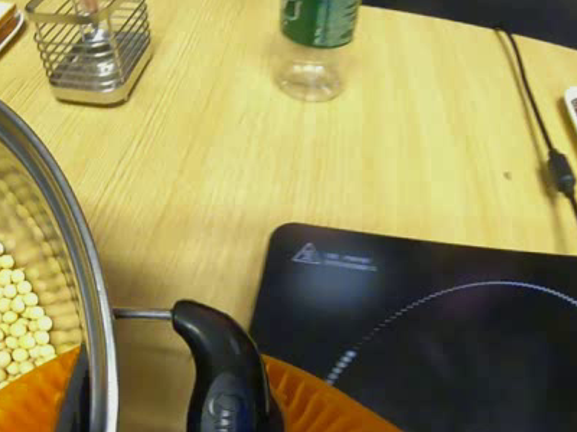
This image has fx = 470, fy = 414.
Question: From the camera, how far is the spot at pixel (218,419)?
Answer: 10.3 cm

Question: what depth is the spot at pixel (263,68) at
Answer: 36.6 cm

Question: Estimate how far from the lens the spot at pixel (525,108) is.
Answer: 37.3 cm

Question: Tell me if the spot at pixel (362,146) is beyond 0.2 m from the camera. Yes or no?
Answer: Yes

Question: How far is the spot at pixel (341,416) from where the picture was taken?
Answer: 10.4 cm

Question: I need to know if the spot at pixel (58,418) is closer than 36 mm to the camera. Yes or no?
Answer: No

